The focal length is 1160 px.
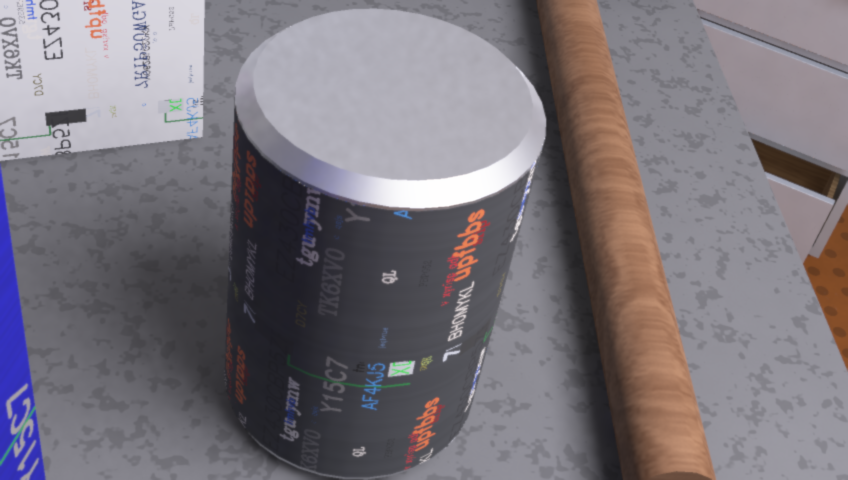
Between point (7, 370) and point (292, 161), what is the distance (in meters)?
0.080

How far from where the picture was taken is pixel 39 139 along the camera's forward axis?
15.52 inches

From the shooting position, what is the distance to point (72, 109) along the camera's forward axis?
0.390m

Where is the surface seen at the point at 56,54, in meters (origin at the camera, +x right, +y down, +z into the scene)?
(-0.118, -0.060, 0.374)

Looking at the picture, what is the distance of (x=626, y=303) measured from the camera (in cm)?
35.5

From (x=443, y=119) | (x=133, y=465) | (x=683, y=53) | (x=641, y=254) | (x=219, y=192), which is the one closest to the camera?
(x=443, y=119)

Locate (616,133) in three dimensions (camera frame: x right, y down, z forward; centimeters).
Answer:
(6.8, -3.8, 41.4)

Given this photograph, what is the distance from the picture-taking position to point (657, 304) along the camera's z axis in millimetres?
355

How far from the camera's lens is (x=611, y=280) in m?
0.364

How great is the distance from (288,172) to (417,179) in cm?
2.8

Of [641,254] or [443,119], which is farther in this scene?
[641,254]

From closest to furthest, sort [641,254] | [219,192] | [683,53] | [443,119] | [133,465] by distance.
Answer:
[443,119]
[133,465]
[641,254]
[219,192]
[683,53]

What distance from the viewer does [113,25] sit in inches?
14.70

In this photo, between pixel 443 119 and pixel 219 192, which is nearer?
pixel 443 119

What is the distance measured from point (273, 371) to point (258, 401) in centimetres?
1.7

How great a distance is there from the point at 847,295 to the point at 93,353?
1628mm

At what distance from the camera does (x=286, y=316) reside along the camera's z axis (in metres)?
0.282

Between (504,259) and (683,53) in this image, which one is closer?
(504,259)

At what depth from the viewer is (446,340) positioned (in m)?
0.288

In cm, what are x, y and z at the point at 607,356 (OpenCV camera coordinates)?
(5.5, 3.5, 35.0)

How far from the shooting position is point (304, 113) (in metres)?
0.261

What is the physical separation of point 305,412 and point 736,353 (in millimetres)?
154

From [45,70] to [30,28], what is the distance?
17 mm
